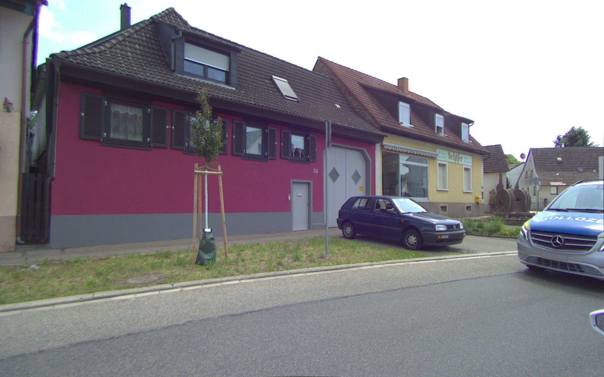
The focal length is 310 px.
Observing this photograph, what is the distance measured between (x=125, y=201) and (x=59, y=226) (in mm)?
1593

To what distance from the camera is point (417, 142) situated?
60.5 ft

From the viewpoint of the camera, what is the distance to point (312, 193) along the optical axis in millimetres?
13276

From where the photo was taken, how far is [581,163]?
4659 centimetres

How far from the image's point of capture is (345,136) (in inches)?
576

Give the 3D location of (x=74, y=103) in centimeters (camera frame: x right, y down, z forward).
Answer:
(-603, -220, 814)

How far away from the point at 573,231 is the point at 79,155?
445 inches

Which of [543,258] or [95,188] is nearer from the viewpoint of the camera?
[543,258]

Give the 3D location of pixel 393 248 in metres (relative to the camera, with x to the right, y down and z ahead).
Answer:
(2.32, 1.44, 8.04)

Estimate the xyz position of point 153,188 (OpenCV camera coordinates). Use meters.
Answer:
(-4.56, -0.05, 9.34)

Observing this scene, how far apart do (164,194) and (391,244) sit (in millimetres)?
6888

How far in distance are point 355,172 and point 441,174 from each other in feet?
26.9

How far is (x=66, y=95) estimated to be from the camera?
26.4ft

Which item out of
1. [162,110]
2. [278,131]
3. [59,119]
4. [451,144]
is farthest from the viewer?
[451,144]

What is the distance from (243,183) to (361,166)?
6871mm

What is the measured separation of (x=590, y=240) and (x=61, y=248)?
35.6ft

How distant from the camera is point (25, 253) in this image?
22.0 feet

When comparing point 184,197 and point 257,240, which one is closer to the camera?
point 257,240

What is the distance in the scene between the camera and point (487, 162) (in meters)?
31.5

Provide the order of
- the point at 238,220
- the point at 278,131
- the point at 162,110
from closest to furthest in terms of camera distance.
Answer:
the point at 162,110
the point at 238,220
the point at 278,131

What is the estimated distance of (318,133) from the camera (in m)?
13.6

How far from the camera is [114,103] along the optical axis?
29.1ft

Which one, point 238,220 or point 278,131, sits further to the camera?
point 278,131
